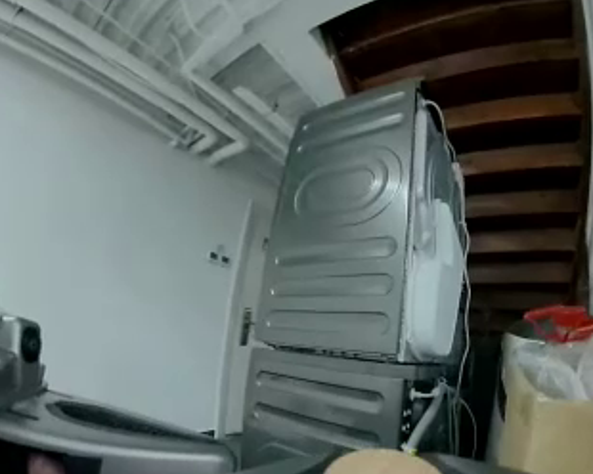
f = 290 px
> How far away from the viewer does the spot at pixel (364, 367) sit?
A. 0.59 m B. 0.13 m C. 0.28 m
A.
> Estimate the true distance between the spot at pixel (341, 423) and the spot at pixel (364, 367).
A. 0.27 m B. 0.15 m
B.
> Which is farther away in this picture, the spot at pixel (201, 419) or the spot at pixel (341, 423)?
A. the spot at pixel (341, 423) B. the spot at pixel (201, 419)
B.
> Looking at this photo, is the spot at pixel (173, 306) or the spot at pixel (247, 157) farther from where the picture was taken?
A. the spot at pixel (247, 157) B. the spot at pixel (173, 306)
A.
> Identify the one closer to the camera: the spot at pixel (274, 197) or the spot at pixel (295, 228).
A. the spot at pixel (274, 197) B. the spot at pixel (295, 228)
B.
> Using depth, how far is the spot at pixel (247, 157) from the spot at pixel (173, 306)?
A. 6.27 m B. 1.46 m C. 3.02 m D. 0.70 m
B.
